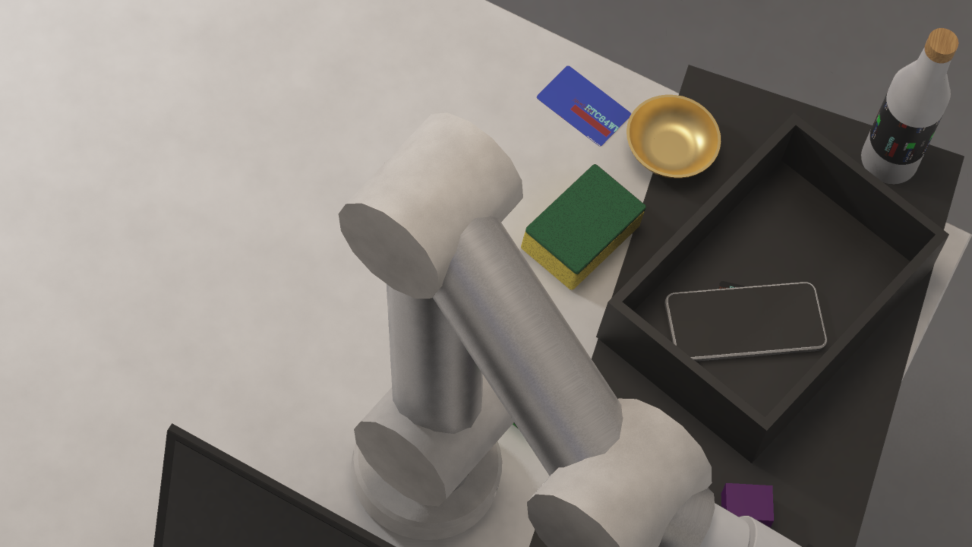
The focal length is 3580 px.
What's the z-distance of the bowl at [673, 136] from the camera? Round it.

3.7 metres

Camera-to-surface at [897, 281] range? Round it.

3.5 metres

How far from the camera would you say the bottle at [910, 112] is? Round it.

3.6 metres

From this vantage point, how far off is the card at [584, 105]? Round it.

3.7 metres

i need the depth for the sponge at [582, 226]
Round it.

3.6 metres

